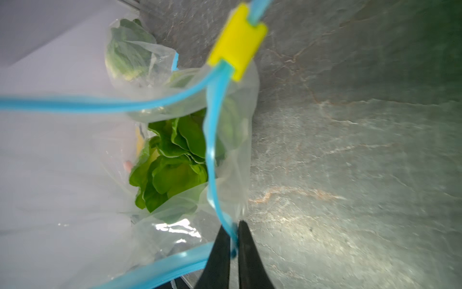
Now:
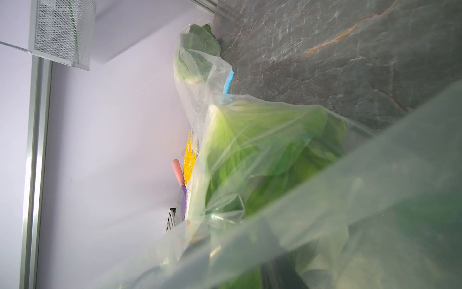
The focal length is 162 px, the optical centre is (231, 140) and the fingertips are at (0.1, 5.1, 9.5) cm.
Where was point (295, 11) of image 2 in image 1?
[215, 6]
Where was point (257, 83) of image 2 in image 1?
[198, 63]
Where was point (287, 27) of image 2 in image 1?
[212, 18]
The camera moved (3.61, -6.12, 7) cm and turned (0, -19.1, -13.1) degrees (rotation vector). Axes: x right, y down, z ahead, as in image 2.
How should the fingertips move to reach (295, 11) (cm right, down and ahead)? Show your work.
In image 1: (215, 6)
Lens distortion: small
Corrected for the turn = (215, 6) rotated by (0, 19.1, 13.1) degrees = (302, 5)
Disparity in x = 302 - 295 = 7 px, too small to triangulate
Estimated depth ≈ 21.4 cm
Right of the camera ≈ 8.4 cm
Down from the camera ≈ -15.9 cm
From the fingertips = (right, down, depth) - fingertips = (8.4, -15.9, 21.4) - (0.1, 5.1, 9.5) = (8.3, -21.0, 11.9) cm
Between the fingers? no
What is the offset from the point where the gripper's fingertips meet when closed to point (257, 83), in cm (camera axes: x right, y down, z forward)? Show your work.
In image 1: (198, 63)
Lens distortion: small, but non-square pixels can throw off triangulation
Estimated depth ≈ 26.8 cm
Right of the camera ≈ 4.2 cm
Down from the camera ≈ -8.8 cm
From the fingertips = (right, down, depth) - fingertips = (4.2, -8.8, 26.8) - (0.1, 5.1, 9.5) = (4.1, -13.9, 17.3) cm
Between the fingers? no
